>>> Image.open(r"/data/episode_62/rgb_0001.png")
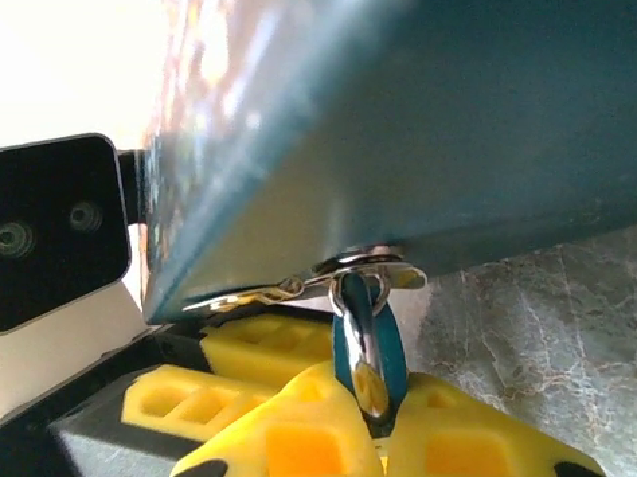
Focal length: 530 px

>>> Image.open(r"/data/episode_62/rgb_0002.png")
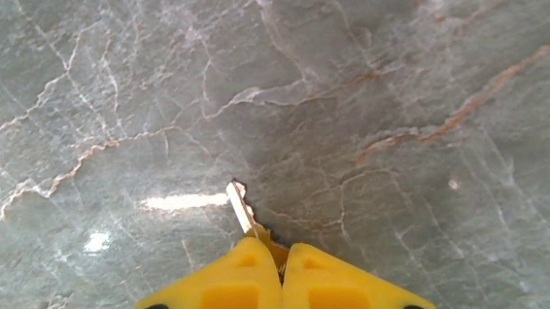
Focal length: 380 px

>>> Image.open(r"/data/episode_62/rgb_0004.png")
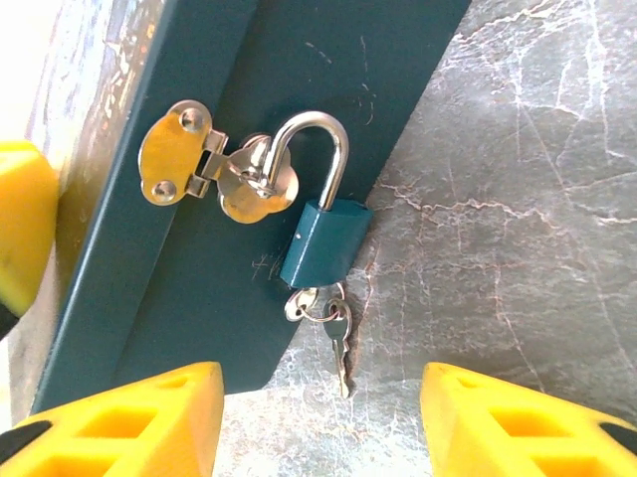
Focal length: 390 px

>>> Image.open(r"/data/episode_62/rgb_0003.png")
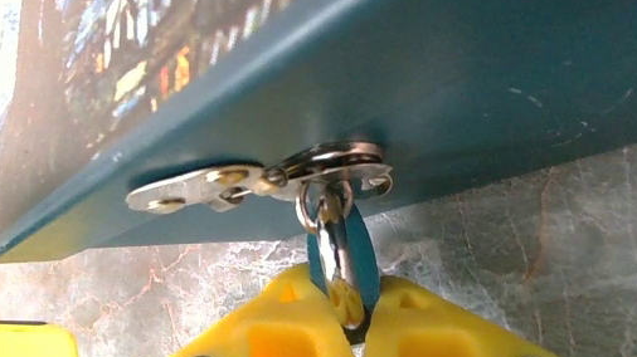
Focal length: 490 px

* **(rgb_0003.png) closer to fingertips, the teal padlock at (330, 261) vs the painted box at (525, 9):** the teal padlock
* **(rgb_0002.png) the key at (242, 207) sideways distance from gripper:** left 11 millimeters
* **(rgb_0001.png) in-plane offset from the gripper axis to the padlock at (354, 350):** left 6 millimeters / up 16 millimeters
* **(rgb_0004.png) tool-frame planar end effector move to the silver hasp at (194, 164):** left 29 millimeters / up 49 millimeters
